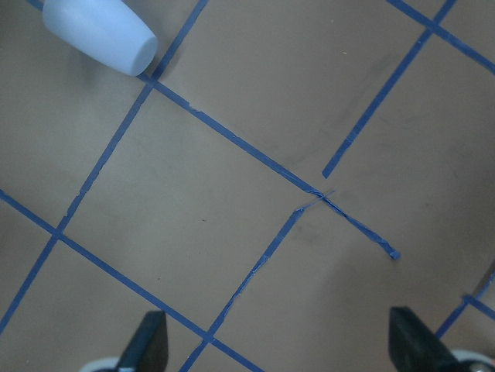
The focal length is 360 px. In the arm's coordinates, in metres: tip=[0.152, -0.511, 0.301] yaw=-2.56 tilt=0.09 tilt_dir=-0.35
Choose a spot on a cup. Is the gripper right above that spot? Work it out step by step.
Cup: pixel (100, 35)
Going straight down, the gripper lands at: (272, 224)
Offset right in the picture: about -0.181 m
Offset up in the picture: about 0.217 m
Picture right, in the arm's axes = (cos(yaw), sin(yaw)) = (cos(-2.56), sin(-2.56)) = (-0.836, -0.549)
Picture up, in the arm's axes = (-sin(yaw), cos(yaw)) = (0.549, -0.836)
Move = offset right * picture right + offset up * picture up = -0.181 * (-0.836, -0.549) + 0.217 * (0.549, -0.836) = (0.270, -0.082) m
New position = tip + move = (0.152, -0.511) + (0.270, -0.082) = (0.422, -0.593) m
Length of the move = sqrt(0.270^2 + (-0.082)^2) = 0.282 m
Lined up (within 0.02 m)? 0.282 >= 0.02, so no
